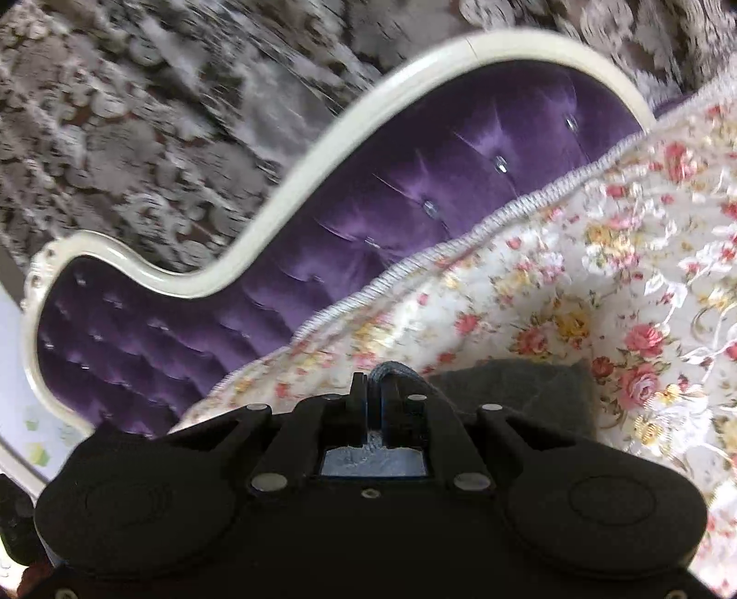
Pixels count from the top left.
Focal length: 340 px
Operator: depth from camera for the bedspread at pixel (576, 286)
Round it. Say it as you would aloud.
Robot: twenty-two centimetres
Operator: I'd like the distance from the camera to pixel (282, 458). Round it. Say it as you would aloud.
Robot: six centimetres
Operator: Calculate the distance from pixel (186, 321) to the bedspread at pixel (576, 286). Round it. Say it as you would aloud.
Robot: sixty-one centimetres
